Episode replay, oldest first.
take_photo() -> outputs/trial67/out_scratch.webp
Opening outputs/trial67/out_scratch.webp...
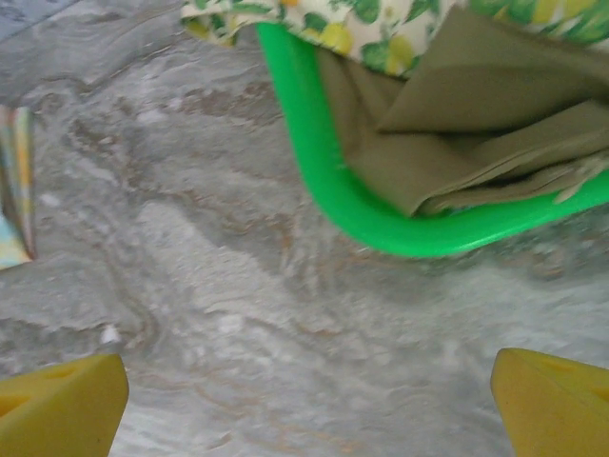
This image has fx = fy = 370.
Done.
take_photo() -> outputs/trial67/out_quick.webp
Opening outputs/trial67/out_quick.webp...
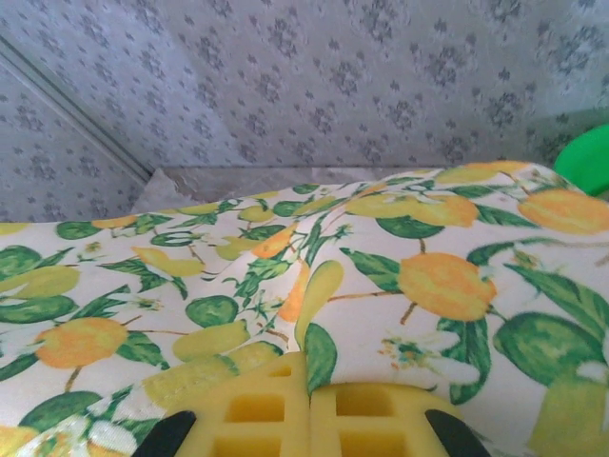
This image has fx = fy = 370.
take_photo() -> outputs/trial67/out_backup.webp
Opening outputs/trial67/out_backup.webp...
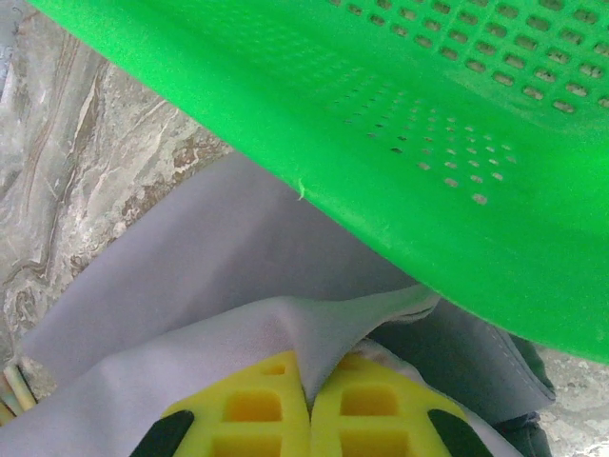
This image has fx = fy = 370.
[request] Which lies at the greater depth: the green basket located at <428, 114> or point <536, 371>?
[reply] point <536, 371>
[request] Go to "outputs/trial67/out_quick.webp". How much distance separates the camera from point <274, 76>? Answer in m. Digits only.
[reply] 0.488
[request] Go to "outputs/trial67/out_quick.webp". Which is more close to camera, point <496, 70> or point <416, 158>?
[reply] point <496, 70>
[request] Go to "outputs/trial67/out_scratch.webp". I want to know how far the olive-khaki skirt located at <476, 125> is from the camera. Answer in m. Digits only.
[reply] 0.205
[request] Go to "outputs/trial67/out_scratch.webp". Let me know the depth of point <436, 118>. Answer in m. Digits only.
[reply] 0.211
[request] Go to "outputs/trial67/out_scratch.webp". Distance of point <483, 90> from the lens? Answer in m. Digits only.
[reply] 0.190
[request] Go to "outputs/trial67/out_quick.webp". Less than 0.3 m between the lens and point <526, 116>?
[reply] No
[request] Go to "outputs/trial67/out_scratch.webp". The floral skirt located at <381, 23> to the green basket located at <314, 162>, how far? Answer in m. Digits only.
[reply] 0.110
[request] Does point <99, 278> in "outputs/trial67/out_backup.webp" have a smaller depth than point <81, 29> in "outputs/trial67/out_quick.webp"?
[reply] Yes
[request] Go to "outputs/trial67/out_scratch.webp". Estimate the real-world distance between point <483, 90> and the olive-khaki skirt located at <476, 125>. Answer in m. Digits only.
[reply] 0.020
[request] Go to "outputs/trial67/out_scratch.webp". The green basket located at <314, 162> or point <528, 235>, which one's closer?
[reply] green basket located at <314, 162>
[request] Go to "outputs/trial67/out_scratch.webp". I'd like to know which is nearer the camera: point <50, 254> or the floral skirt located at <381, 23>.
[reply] floral skirt located at <381, 23>
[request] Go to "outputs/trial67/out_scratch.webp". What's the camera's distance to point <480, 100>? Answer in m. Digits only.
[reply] 0.193
